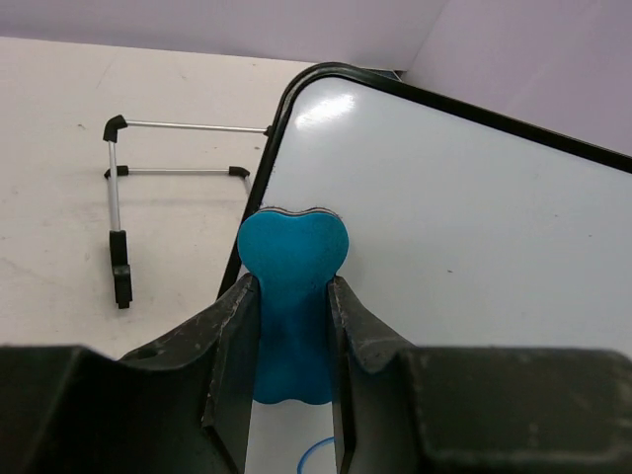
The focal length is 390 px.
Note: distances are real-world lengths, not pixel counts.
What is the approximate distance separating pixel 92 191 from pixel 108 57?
243 millimetres

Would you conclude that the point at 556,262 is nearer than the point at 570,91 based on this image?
Yes

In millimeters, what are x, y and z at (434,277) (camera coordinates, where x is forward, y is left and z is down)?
(145, -47, 14)

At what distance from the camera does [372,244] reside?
0.481ft

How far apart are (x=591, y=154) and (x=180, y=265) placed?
0.335 metres

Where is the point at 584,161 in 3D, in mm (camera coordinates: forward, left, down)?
(138, -99, -29)

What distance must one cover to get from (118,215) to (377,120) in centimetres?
32.0

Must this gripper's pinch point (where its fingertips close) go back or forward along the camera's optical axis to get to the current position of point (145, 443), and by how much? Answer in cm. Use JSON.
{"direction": "back", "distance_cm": 10.0}

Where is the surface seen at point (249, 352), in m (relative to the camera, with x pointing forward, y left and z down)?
(0.109, 0.017, 0.031)

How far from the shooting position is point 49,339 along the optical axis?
0.992ft

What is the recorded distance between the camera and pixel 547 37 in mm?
594

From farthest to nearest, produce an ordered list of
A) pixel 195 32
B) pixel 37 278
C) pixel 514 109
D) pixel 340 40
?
pixel 340 40 > pixel 514 109 > pixel 195 32 > pixel 37 278

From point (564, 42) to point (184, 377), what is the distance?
28.86 inches

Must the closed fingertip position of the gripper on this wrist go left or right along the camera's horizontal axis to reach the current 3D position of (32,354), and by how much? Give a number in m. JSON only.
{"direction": "left", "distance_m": 0.019}

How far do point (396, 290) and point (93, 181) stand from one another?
371 mm

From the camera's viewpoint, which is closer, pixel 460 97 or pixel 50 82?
pixel 50 82

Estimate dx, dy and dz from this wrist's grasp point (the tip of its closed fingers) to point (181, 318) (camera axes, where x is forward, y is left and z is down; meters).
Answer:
(0.198, 0.109, 0.053)

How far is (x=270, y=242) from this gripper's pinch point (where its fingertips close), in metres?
0.024

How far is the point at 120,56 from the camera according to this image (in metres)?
0.534

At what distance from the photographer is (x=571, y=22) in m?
0.566

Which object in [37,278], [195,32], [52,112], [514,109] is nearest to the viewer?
[37,278]

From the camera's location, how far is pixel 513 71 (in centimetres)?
64.6

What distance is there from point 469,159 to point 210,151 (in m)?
0.398

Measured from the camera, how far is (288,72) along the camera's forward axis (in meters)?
0.657

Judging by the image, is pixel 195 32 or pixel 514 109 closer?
pixel 195 32

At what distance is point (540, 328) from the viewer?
0.475 ft

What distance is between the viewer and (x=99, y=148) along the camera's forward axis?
0.429 m
